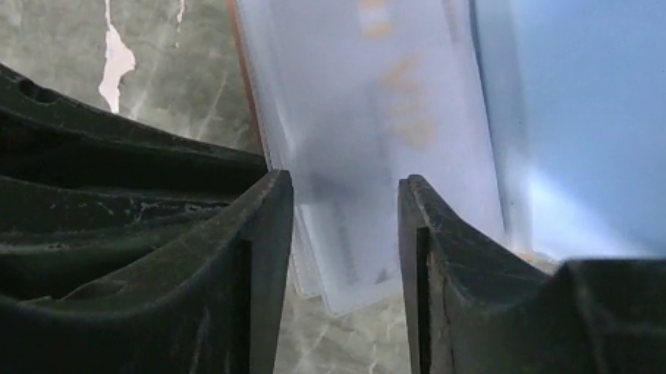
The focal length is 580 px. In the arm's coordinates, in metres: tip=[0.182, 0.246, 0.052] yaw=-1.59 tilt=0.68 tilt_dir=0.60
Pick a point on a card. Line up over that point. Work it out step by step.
Card: pixel (371, 134)
Going straight down, the gripper lands at: (369, 167)
Error right in the image ≈ 0.000 m
Error up in the image ≈ 0.009 m
Image right, in the arm's axes = (cos(yaw), sin(yaw)) = (cos(-1.59), sin(-1.59)) = (-0.019, -1.000)
Image up, in the arm's axes = (-sin(yaw), cos(yaw)) = (1.000, -0.019)
Move = error right * image right + error up * image up = 0.000 * (-0.019, -1.000) + 0.009 * (1.000, -0.019) = (0.009, 0.000) m
Goal = tip + move = (0.182, 0.246) + (0.009, 0.000) = (0.191, 0.246) m
Length of the move = sqrt(0.009^2 + 0.000^2) = 0.009 m
Lined up before the move (within 0.02 m)? 0.009 < 0.02, so yes
